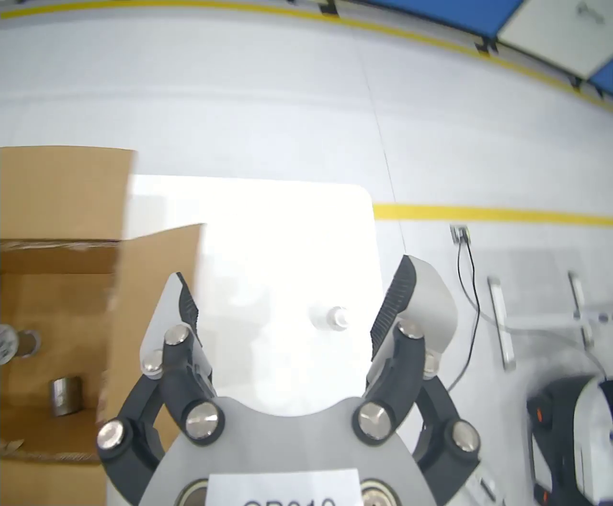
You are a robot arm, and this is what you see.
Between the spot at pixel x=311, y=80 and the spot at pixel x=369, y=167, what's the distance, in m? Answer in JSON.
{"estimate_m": 0.712}

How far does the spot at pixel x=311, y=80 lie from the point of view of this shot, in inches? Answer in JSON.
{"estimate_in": 56.7}

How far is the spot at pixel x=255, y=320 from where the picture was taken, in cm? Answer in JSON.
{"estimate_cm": 40.9}

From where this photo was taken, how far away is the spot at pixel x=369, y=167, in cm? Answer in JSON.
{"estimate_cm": 133.0}

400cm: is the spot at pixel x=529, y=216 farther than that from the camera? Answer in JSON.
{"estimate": false}

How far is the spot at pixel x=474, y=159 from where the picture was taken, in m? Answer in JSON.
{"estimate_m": 1.506}

